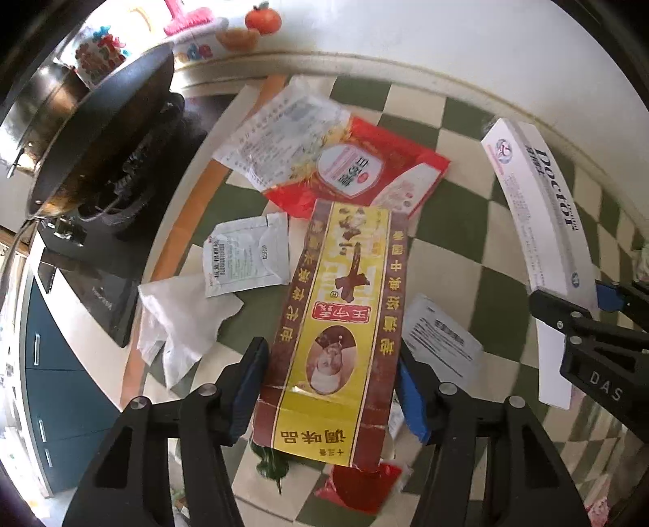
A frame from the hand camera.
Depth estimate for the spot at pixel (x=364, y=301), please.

It's about 11.3 cm away.

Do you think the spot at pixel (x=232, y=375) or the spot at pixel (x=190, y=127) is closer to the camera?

The spot at pixel (x=232, y=375) is closest.

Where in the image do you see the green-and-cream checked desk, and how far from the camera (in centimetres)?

(x=479, y=292), 23.1 cm

